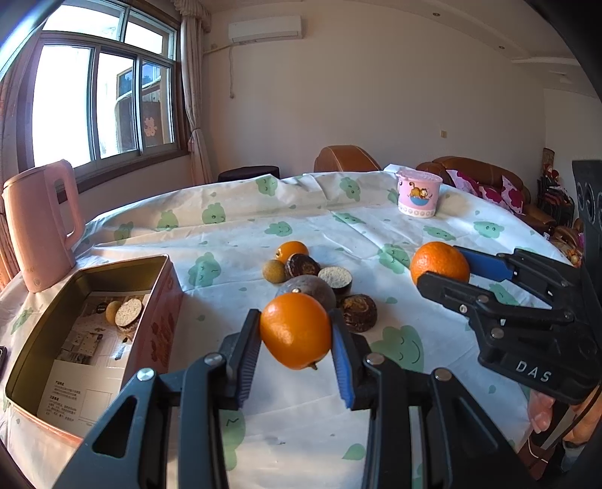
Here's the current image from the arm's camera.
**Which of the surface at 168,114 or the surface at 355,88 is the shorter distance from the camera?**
The surface at 168,114.

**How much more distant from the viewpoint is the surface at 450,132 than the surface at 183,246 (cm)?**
Roughly 174 cm.

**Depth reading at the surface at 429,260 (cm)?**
Roughly 13 cm.

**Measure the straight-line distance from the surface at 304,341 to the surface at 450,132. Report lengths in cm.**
Roughly 319 cm.

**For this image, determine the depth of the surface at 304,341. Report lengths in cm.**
Roughly 10 cm.

